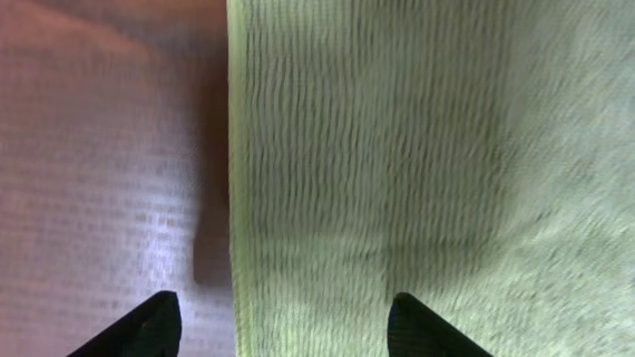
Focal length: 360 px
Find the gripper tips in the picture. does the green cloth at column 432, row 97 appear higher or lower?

higher

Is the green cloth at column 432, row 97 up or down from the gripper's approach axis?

up

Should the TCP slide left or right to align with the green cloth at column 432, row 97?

right

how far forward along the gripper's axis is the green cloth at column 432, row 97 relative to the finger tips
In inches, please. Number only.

1.0

